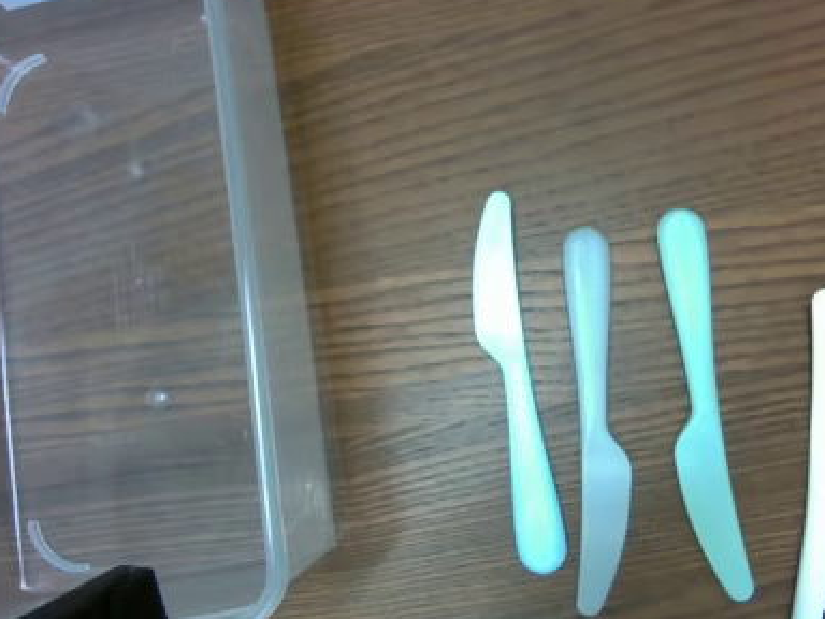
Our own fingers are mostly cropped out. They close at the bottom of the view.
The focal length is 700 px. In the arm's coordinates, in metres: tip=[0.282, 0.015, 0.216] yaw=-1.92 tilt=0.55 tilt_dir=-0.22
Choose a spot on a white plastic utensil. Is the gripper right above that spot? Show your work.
White plastic utensil: pixel (538, 516)
Spot straight below the gripper: (522, 485)
Gap right in the picture ≈ 0.007 m
Gap up in the picture ≈ -0.013 m
Picture right, in the arm's axes = (cos(yaw), sin(yaw)) = (cos(-1.92), sin(-1.92)) = (-0.342, -0.940)
Picture up, in the arm's axes = (-sin(yaw), cos(yaw)) = (0.940, -0.342)
Move = gap right * picture right + gap up * picture up = 0.007 * (-0.342, -0.940) + (-0.013) * (0.940, -0.342) = (-0.015, -0.002) m
Target = tip + move = (0.282, 0.015) + (-0.015, -0.002) = (0.267, 0.013) m
Distance to move = sqrt((-0.015)^2 + (-0.002)^2) = 0.015 m
Lined up (within 0.02 m)? 0.015 < 0.02, so yes
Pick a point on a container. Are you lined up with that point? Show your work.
Container: pixel (46, 181)
Spot straight below the gripper: (522, 485)
Gap right in the picture ≈ -0.251 m
Gap up in the picture ≈ 0.152 m
Picture right, in the arm's axes = (cos(yaw), sin(yaw)) = (cos(-1.92), sin(-1.92)) = (-0.342, -0.940)
Picture up, in the arm's axes = (-sin(yaw), cos(yaw)) = (0.940, -0.342)
Move = gap right * picture right + gap up * picture up = -0.251 * (-0.342, -0.940) + 0.152 * (0.940, -0.342) = (0.229, 0.184) m
Target = tip + move = (0.282, 0.015) + (0.229, 0.184) = (0.511, 0.199) m
Distance to move = sqrt(0.229^2 + 0.184^2) = 0.294 m
Lined up (within 0.02 m)? 0.294 >= 0.02, so no
